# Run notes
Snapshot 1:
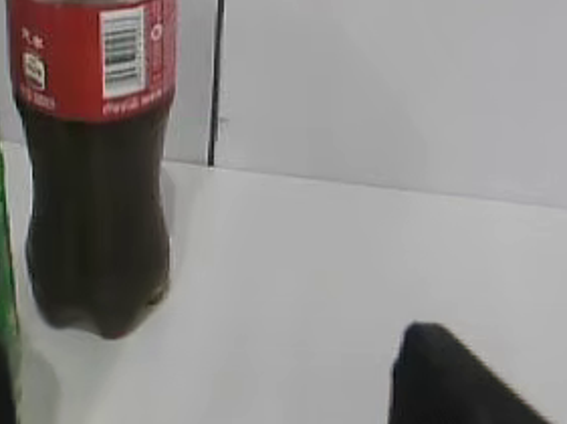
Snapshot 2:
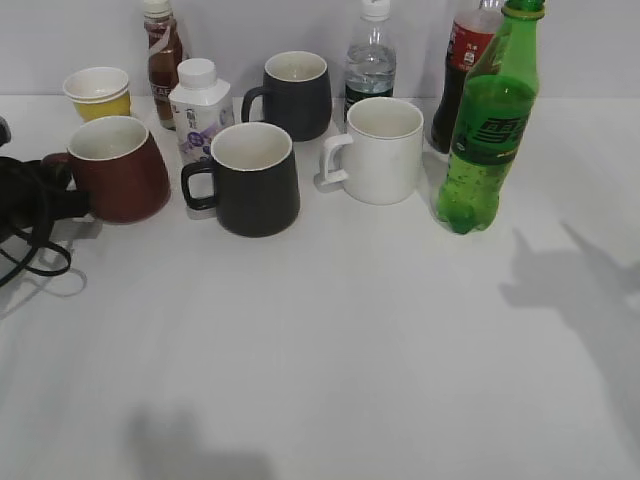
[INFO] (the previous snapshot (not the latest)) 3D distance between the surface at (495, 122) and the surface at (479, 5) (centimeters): 6.5
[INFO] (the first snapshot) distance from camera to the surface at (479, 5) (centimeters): 48.2
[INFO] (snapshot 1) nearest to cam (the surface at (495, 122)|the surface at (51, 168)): surface at (51, 168)
